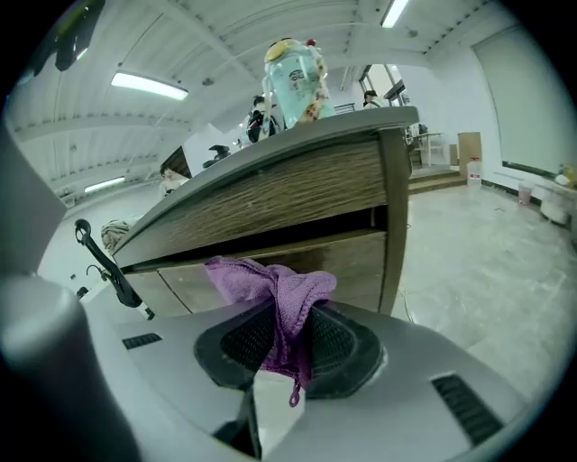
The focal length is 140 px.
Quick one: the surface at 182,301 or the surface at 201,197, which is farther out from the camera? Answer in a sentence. For the surface at 201,197 versus the surface at 182,301, the deeper object is the surface at 182,301.
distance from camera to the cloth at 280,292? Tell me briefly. The cloth at 280,292 sits 10.0 cm from the camera.
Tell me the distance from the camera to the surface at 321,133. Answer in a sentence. The z-distance from the camera to the surface at 321,133 is 7.3 cm.
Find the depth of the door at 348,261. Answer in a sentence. Measured from the camera, the door at 348,261 is 11.6 cm away.
